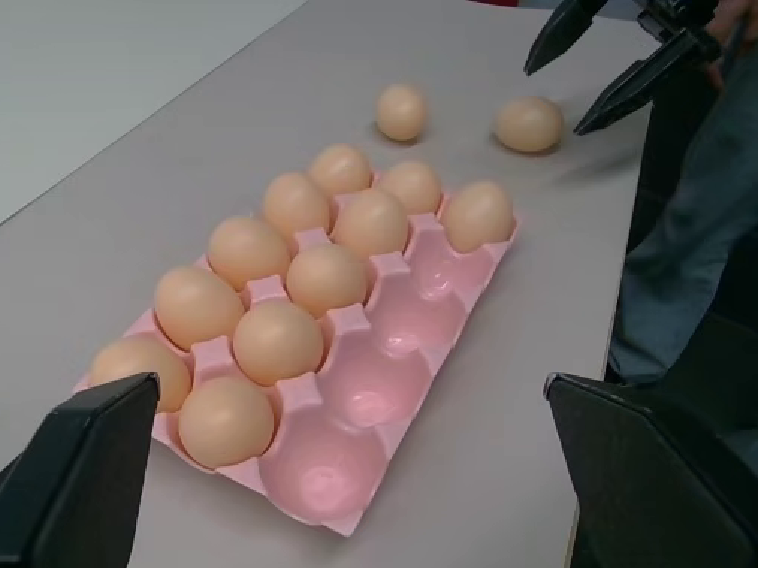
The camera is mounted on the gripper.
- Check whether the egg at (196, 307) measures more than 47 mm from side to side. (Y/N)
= N
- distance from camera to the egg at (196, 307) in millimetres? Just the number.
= 265
